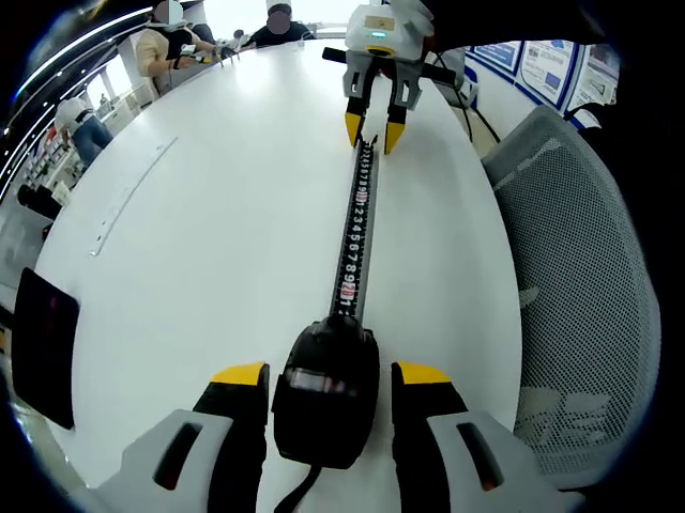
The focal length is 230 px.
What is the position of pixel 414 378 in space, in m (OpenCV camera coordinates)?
(0.035, 0.054, 0.088)

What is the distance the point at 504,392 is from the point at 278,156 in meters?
0.39

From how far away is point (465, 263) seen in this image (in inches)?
8.26

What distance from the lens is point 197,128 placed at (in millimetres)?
356

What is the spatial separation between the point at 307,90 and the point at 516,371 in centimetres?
62.3

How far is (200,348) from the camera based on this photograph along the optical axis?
6.45 inches

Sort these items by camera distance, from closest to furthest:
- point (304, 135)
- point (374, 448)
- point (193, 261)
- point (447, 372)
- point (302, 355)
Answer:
point (302, 355)
point (374, 448)
point (447, 372)
point (193, 261)
point (304, 135)

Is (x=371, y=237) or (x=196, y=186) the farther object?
(x=196, y=186)

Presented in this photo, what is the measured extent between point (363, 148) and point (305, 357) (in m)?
0.28

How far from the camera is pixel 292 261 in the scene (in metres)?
0.21

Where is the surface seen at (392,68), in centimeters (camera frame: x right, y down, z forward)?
(6.3, -22.3, 18.7)

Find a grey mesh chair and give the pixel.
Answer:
[578, 268]

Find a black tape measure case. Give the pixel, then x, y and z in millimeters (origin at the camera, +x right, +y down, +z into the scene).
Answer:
(326, 394), at (-4, 52, 76)

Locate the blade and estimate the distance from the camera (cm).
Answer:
[356, 220], 22.6 cm

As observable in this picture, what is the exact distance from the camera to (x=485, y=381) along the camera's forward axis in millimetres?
159

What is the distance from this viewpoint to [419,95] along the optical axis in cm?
20.1

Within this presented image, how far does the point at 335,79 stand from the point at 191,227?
51.5 cm

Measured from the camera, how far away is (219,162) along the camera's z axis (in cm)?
28.4

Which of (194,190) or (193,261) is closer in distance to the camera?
(193,261)

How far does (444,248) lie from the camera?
217mm
